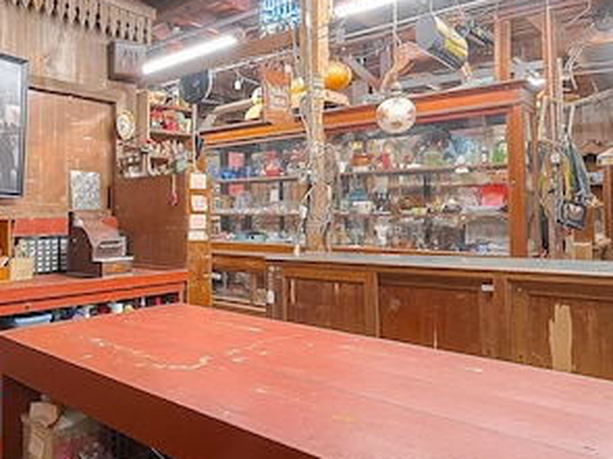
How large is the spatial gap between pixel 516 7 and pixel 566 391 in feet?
18.0

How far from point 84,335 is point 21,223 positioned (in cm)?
236

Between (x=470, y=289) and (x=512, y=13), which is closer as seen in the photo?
(x=470, y=289)

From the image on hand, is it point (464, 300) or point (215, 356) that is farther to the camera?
point (464, 300)

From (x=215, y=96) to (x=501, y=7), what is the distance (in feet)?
16.2

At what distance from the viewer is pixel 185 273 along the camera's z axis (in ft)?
13.1

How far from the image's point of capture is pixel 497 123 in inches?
223

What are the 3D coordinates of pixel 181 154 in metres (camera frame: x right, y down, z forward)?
(-1.25, -0.74, 5.42)

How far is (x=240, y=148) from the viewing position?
7142mm

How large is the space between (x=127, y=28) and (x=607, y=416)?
4.26 meters

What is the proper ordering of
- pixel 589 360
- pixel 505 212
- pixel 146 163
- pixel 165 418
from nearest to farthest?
pixel 165 418 < pixel 589 360 < pixel 146 163 < pixel 505 212

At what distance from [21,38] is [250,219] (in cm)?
387

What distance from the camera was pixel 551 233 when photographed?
582cm

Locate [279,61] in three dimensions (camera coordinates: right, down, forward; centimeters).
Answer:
(-37, -218, 715)

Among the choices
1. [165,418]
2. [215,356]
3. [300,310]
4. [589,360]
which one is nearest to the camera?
[165,418]

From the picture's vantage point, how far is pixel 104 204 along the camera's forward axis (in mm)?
4325

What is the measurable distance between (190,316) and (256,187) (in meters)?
5.00

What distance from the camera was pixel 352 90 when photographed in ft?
27.2

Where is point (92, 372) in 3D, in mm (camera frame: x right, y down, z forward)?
(-534, 355, 1369)

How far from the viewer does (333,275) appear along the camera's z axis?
147 inches

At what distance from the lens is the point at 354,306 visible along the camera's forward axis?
12.1 feet

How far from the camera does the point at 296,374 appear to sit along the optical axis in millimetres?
1422

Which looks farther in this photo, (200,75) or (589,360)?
(200,75)
